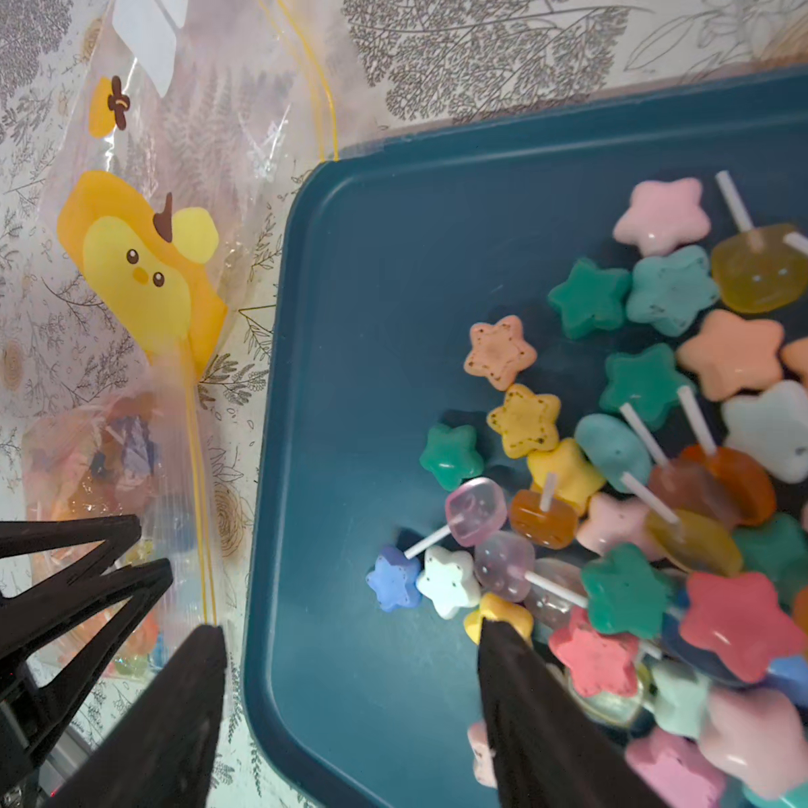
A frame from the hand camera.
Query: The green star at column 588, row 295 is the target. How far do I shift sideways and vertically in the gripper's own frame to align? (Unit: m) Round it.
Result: 0.07 metres to the right and 0.05 metres up
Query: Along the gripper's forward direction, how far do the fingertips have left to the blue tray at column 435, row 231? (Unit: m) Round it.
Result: approx. 0.13 metres
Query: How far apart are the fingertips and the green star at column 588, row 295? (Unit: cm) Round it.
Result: approx. 12 centimetres
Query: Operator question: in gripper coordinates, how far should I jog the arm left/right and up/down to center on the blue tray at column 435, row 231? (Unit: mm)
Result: 34 millimetres to the right and 61 millimetres up
